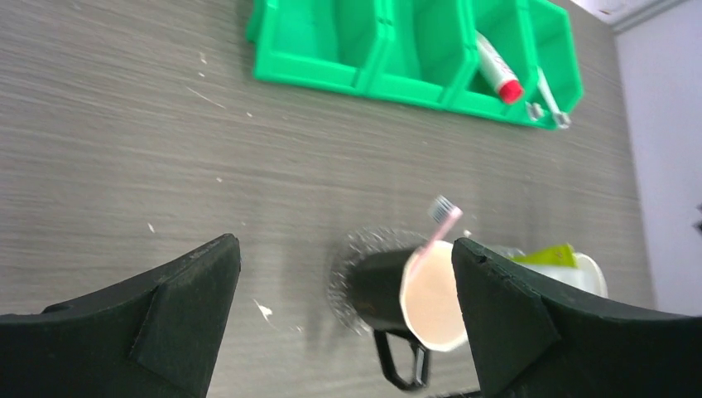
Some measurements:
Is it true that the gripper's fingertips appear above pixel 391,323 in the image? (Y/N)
Y.
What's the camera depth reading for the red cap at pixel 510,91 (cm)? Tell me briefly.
I'd estimate 46.6 cm.
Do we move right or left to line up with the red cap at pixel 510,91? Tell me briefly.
It's right for the red cap at pixel 510,91.
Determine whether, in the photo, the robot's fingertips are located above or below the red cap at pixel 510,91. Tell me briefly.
In the photo, the robot's fingertips are below the red cap at pixel 510,91.
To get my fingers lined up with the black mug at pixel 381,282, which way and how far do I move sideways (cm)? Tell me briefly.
Estimate: 2.8 cm to the right.
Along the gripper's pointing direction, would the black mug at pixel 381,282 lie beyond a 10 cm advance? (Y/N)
N.
